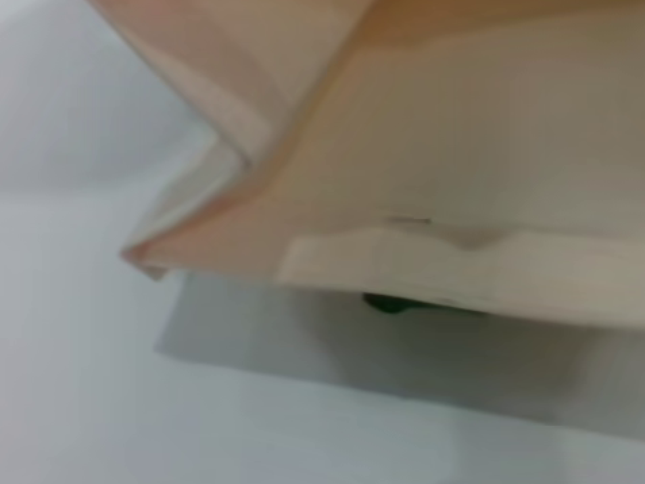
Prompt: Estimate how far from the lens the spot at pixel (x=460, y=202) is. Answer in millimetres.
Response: 264

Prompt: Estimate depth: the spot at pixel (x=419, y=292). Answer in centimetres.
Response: 24.5

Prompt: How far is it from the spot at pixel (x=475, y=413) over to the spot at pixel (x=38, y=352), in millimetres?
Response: 145

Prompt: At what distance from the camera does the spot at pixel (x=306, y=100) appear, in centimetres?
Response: 28.4

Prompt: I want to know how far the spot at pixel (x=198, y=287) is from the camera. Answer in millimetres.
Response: 282

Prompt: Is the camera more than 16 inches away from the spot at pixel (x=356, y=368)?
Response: No

